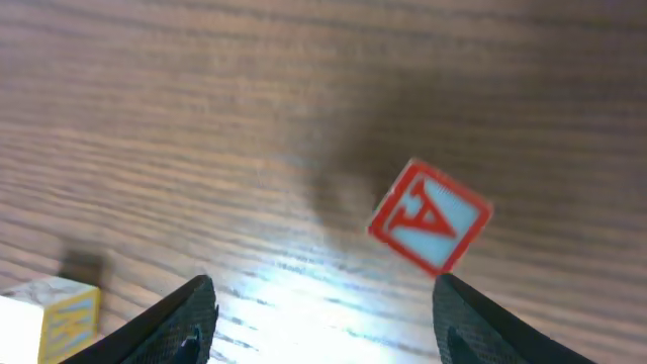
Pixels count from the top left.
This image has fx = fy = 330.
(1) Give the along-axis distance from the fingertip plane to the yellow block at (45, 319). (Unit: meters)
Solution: 0.033 meters
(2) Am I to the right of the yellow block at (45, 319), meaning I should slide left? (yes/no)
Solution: yes
